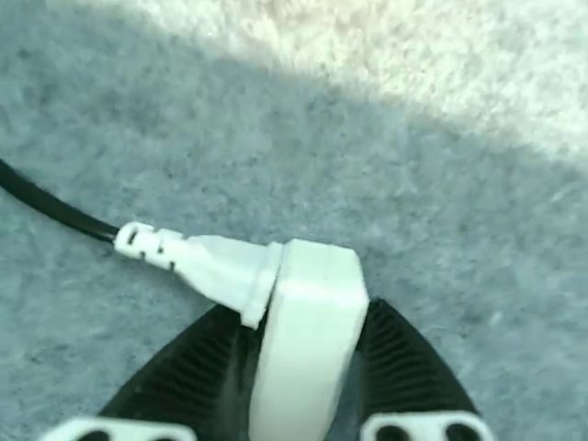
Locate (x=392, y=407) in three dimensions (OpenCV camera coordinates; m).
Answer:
(0.017, 0.037, 0.082)

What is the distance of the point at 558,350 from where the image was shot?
0.369 ft

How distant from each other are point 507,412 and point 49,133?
0.14 metres

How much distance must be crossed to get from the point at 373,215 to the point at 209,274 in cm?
4.3

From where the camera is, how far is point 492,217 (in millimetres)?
104

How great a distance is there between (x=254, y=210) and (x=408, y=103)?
4.6cm

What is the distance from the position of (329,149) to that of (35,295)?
0.301 ft

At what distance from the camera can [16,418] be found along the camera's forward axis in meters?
0.13

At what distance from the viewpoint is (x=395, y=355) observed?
94mm

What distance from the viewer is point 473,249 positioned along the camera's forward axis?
0.350 ft

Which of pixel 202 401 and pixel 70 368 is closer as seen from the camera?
pixel 202 401

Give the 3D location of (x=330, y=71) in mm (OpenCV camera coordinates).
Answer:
(6, -35, 97)

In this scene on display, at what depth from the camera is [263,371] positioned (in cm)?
10.1

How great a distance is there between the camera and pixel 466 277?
109 millimetres

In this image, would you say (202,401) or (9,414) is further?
(9,414)

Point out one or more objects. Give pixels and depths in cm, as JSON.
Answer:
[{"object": "white outlet block", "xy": [307, 341], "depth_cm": 9.7}]

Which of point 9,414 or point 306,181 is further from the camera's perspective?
point 9,414

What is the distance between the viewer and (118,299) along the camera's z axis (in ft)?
0.38
